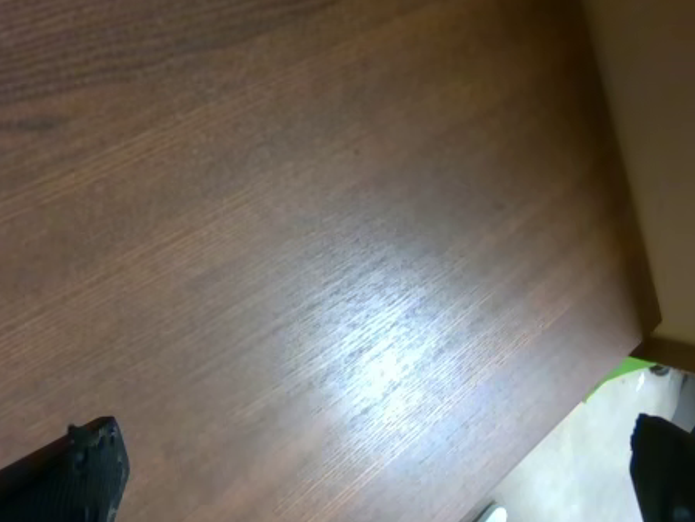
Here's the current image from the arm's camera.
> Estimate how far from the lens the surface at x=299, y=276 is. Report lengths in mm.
310 millimetres.
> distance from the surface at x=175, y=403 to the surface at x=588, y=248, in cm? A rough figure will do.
35 centimetres
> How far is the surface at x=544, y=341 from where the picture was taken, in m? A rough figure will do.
0.41 metres or so.
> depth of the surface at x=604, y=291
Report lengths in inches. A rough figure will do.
The camera is 17 inches from the surface at x=604, y=291.
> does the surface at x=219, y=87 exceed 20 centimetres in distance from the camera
yes
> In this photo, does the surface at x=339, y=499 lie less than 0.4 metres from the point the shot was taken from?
yes
